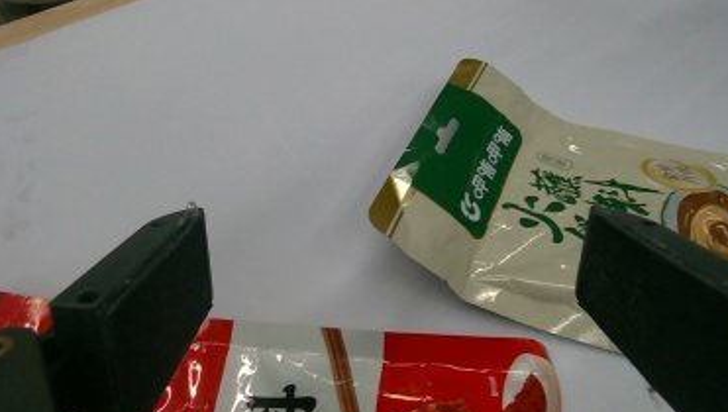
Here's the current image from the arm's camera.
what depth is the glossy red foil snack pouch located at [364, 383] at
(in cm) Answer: 14.3 cm.
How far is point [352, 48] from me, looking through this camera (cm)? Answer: 28.5 cm.
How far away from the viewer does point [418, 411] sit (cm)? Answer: 13.4 cm.
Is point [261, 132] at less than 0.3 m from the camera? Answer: Yes.
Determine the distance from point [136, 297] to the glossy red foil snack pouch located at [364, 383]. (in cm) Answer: 9.6 cm.
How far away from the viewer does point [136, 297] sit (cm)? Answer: 6.6 cm.
